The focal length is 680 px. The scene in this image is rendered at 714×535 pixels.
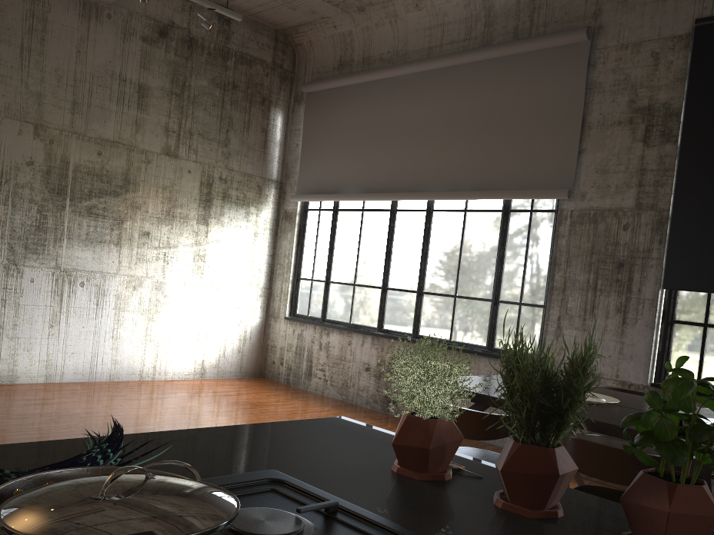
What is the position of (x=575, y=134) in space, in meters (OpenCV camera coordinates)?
(2.26, -1.38, 7.19)

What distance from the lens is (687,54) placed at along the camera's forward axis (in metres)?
6.52

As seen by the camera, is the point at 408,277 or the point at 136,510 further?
the point at 408,277

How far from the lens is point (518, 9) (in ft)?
25.8

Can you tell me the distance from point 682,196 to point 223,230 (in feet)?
19.7

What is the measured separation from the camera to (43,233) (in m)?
8.06

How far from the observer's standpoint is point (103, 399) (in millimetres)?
7592

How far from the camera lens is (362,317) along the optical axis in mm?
9264

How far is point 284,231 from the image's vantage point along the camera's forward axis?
10.5m

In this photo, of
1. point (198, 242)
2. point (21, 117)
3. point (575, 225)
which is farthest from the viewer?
point (198, 242)

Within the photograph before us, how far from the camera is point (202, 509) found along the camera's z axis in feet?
2.39

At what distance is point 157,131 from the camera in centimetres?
903

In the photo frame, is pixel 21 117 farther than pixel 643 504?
Yes

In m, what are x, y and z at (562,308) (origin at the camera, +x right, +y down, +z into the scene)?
(2.14, 0.43, 7.13)

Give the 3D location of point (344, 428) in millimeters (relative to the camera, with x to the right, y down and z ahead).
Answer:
(-32, 404, 1692)

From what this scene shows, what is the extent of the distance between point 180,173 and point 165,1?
7.22 feet

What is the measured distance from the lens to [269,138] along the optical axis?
10.3 meters

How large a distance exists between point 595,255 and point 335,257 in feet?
12.8

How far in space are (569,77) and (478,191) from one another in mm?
1518

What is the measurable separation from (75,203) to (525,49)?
5.56m

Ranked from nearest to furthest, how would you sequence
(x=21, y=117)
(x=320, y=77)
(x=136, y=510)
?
1. (x=136, y=510)
2. (x=21, y=117)
3. (x=320, y=77)

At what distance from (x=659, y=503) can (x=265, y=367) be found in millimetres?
9706

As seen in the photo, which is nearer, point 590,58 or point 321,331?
point 590,58
